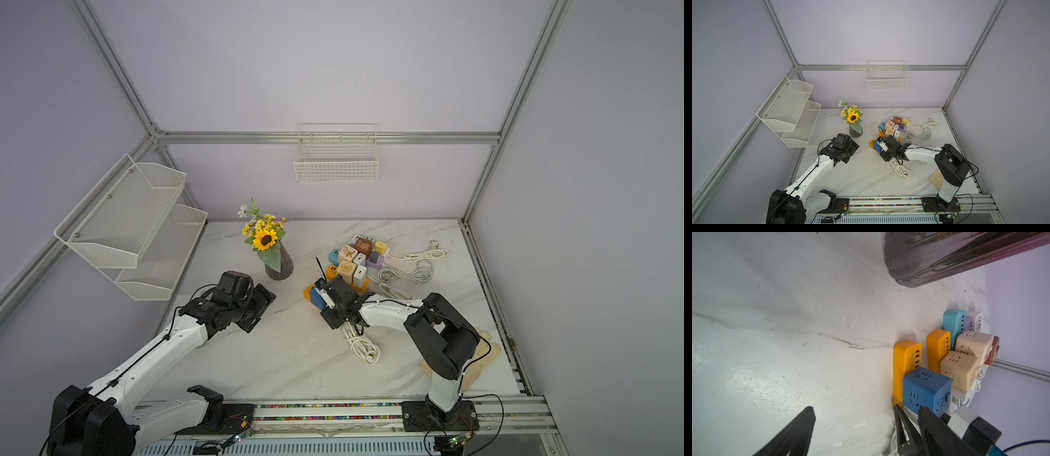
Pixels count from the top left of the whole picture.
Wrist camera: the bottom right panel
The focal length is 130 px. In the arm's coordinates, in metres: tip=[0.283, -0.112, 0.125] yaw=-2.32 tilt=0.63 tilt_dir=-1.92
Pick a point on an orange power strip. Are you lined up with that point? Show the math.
Orange power strip: at (902, 358)
Where the gripper would land if lowered vertically: (828, 364)
Gap right in the image ~ 0.130 m
Gap up in the image ~ -0.012 m (as if seen from straight overhead; perspective puts the point's pixel above the landing spot)
Image right, in the arm's axes = (cos(yaw), sin(yaw)) = (cos(-2.32), sin(-2.32)) = (-0.681, -0.732)
Image up, in the arm's axes = (-sin(yaw), cos(yaw)) = (0.732, -0.681)
Move = gap right * image right + gap up * image up = 0.130 * (-0.681, -0.732) + (-0.012) * (0.732, -0.681) = (-0.097, -0.087) m
New position = tip + move = (0.283, -0.112) + (-0.097, -0.087) = (0.186, -0.199) m
Distance to move = sqrt((-0.097)**2 + (-0.087)**2) = 0.130 m
Lined up (within 0.02 m)? 0.130 >= 0.02, so no
